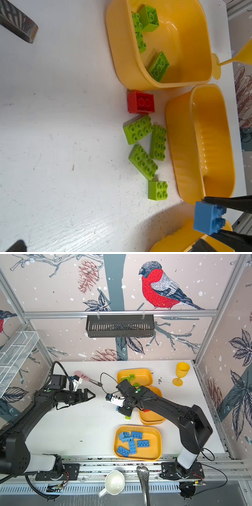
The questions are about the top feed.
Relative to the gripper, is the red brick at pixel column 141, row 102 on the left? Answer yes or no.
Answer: No
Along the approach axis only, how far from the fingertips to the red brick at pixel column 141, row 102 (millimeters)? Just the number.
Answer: 248
